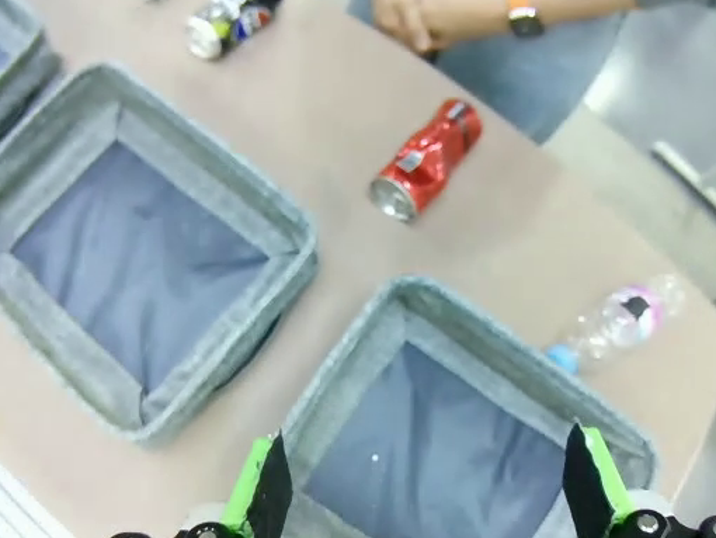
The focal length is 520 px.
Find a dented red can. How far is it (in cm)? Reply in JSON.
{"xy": [426, 160], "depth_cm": 45.4}
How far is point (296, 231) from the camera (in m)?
0.41
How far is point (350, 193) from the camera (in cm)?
48.0
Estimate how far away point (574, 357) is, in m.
0.45
